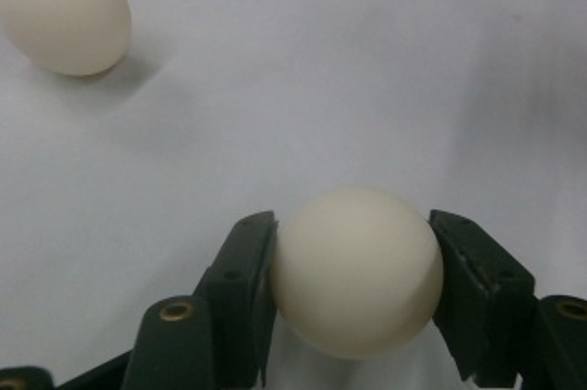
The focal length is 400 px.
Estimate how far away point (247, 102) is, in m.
0.15
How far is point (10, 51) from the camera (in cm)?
14.7
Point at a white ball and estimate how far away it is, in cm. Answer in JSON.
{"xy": [358, 259], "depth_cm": 7.0}
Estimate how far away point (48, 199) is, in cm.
11.8
